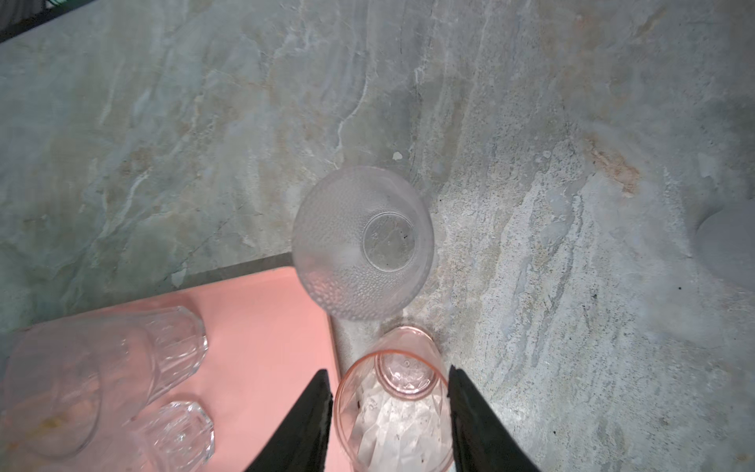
Question: If this photo were printed and then turned round through a half circle, which side would the frosted tumbler @ (90, 367) be on, left or right?
[a] left
[b] right
Answer: [b]

Question: To set a cup down right next to the frosted tumbler @ (90, 367), which side of the image should it go on, left or right?
[a] left
[b] right
Answer: [a]

